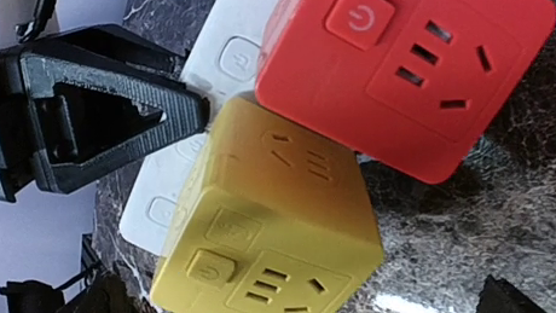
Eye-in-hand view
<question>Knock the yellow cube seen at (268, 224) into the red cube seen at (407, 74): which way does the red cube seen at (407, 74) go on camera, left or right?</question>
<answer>right</answer>
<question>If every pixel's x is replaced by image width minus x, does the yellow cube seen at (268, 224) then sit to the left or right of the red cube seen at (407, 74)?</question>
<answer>right</answer>
